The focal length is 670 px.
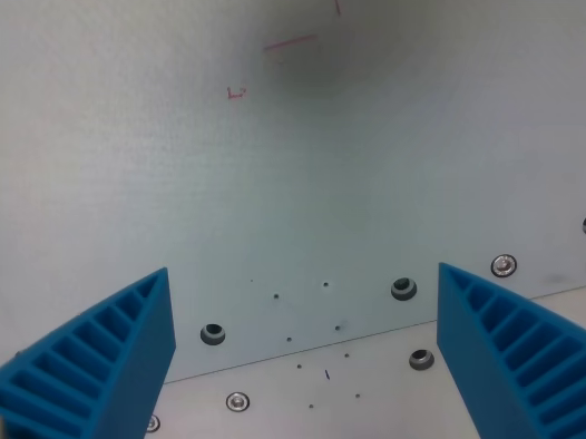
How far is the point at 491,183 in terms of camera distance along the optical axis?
0.452 metres

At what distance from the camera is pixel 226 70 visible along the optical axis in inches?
16.57

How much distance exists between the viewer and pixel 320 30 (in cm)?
41.3

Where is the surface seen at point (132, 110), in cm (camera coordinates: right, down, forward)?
(-10.1, -6.8, 42.9)

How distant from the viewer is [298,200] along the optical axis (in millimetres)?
453

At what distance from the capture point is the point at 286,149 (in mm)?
440

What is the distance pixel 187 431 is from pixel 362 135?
26.6cm

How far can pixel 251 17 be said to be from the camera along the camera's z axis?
0.409m

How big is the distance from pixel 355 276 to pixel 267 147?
4.41 inches

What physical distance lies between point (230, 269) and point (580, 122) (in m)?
0.250

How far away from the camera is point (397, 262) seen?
472 mm

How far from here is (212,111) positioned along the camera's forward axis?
1.411 ft

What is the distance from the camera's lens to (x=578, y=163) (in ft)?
1.469

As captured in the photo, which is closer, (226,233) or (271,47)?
(271,47)

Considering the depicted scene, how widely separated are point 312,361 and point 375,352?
0.156 feet

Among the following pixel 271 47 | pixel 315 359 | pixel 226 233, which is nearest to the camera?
pixel 271 47

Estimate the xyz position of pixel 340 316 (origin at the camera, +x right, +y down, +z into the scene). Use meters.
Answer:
(0.034, 0.071, 0.487)

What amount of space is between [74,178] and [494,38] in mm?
279

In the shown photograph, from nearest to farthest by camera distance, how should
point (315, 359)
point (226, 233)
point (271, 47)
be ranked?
point (271, 47), point (226, 233), point (315, 359)

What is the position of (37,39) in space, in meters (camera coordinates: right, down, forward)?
(-0.153, -0.107, 0.412)

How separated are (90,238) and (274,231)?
12.5 centimetres

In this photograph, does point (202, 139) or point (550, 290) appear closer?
point (202, 139)
